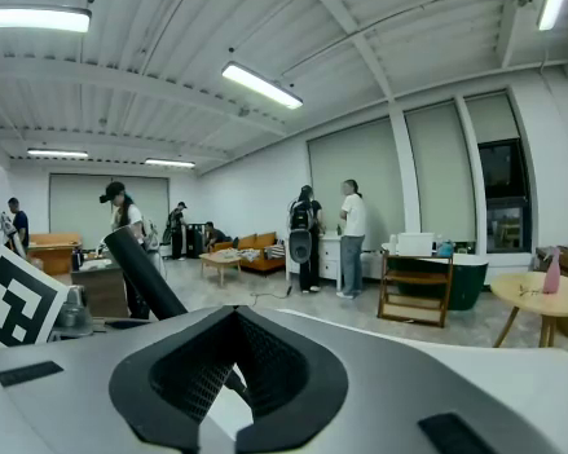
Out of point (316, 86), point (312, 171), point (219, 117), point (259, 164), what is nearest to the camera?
point (316, 86)

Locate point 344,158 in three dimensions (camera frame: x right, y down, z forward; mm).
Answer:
(1070, -1149, 3255)

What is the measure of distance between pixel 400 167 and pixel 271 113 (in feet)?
7.192

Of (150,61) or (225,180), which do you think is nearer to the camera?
(150,61)

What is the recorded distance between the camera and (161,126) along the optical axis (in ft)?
8.766

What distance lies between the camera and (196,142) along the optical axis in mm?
3651

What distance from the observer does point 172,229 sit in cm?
443.3

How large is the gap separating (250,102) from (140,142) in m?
2.297

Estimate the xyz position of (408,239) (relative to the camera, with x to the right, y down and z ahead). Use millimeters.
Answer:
(1226, 141, 1852)

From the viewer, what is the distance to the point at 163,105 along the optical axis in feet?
7.058

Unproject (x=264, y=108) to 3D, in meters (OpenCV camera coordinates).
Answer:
(-0.247, -1.887, 2.775)

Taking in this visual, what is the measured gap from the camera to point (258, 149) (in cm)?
399.6

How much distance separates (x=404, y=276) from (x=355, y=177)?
1829 millimetres

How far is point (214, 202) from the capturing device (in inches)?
205.10

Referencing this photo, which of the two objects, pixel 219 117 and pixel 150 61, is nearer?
pixel 150 61

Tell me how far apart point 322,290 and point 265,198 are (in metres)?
2.263

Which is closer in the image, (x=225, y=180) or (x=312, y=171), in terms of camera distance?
(x=312, y=171)

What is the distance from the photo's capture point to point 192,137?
3379 millimetres

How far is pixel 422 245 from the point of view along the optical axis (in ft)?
5.892

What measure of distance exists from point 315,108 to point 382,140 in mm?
1195

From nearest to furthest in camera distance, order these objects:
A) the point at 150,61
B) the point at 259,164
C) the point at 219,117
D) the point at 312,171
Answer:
the point at 150,61 → the point at 219,117 → the point at 312,171 → the point at 259,164

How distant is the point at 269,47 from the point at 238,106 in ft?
3.656

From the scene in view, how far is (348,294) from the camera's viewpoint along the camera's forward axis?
2572mm
